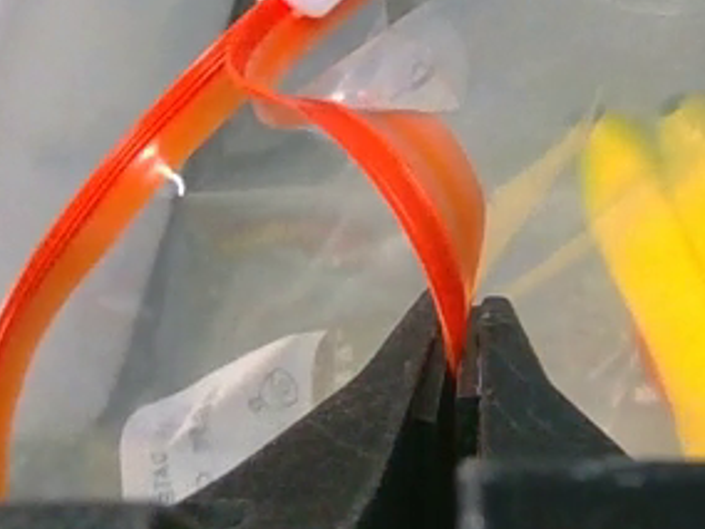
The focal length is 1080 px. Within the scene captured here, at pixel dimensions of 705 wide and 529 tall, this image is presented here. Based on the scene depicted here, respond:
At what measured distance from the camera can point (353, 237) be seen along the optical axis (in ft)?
1.480

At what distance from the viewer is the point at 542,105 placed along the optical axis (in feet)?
1.373

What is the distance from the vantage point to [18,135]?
405 millimetres

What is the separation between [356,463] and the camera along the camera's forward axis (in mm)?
93

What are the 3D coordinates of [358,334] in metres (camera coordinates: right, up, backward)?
(0.004, -0.028, -0.452)

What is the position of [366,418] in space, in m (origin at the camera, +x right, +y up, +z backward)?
(0.002, -0.015, -0.105)

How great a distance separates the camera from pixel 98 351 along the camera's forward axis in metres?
0.495

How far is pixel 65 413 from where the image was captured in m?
0.492

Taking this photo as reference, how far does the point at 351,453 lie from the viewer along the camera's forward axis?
0.096m

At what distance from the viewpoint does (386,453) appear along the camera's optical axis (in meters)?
0.095

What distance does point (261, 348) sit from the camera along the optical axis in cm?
47.9

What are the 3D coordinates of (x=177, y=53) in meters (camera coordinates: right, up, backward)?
(-0.073, 0.090, -0.469)
